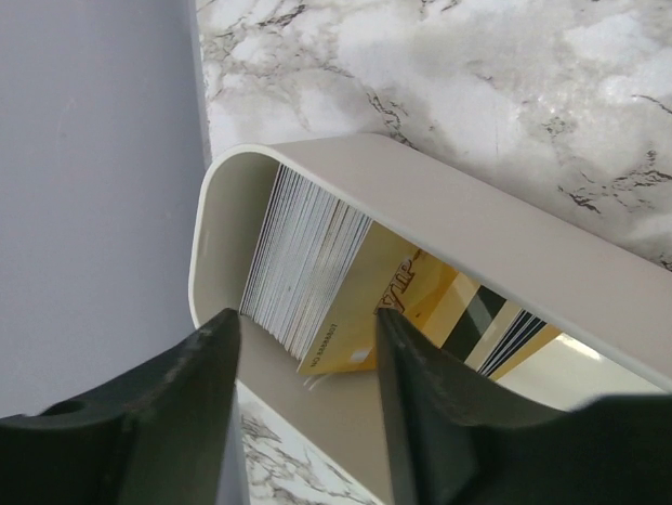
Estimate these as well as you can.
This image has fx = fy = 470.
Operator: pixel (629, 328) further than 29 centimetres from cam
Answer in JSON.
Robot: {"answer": false}
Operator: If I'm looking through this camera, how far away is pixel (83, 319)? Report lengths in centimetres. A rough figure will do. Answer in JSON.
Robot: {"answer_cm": 29}
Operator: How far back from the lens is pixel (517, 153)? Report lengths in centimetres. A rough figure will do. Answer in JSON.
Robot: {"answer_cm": 18}
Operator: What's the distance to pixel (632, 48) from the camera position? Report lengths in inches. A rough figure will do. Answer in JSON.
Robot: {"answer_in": 6}
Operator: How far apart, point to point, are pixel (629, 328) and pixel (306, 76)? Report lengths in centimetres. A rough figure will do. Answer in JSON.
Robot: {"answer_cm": 18}
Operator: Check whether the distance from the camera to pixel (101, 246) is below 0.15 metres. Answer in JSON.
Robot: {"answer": false}
